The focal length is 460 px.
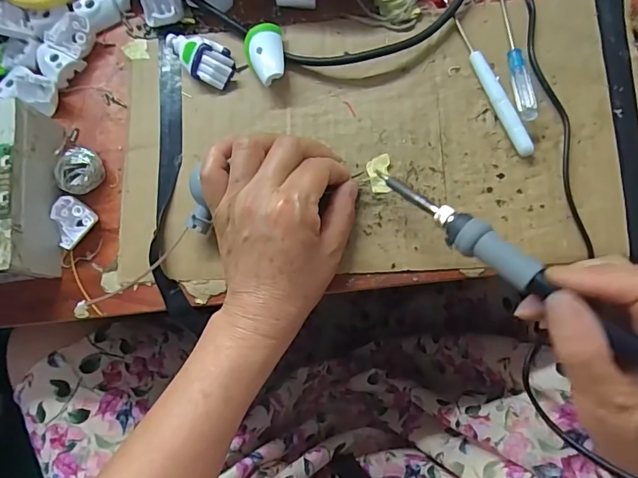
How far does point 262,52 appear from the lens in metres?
0.333

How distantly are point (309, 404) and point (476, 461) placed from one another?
8.30 inches

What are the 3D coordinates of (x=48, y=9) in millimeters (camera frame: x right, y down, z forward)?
(-218, -184, 373)

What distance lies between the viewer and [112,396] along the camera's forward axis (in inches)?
15.58

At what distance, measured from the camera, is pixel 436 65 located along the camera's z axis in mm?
333

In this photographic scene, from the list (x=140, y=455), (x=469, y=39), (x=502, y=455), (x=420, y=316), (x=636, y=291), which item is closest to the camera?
(x=636, y=291)

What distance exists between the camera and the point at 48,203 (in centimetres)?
33.9

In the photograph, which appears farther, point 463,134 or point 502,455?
point 502,455

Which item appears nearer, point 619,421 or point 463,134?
point 619,421

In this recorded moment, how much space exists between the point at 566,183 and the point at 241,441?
1.145 ft

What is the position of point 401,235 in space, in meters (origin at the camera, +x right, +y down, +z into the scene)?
(0.056, -0.002, 0.317)

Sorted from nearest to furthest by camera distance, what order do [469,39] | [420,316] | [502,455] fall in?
[469,39] < [502,455] < [420,316]

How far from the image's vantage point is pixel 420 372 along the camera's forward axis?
527 mm

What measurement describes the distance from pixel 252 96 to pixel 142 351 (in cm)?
25.8

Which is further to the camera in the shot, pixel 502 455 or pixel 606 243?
pixel 502 455

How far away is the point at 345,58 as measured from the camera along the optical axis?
0.343 metres

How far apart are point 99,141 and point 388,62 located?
0.229m

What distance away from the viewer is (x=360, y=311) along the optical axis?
663 millimetres

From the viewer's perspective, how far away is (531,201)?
0.308 meters

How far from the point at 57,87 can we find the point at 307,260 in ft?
0.838

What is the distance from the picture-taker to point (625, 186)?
0.301 m

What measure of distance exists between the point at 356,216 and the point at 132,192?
0.167m

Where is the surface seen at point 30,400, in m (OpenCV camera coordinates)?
(-0.241, 0.135, 0.388)
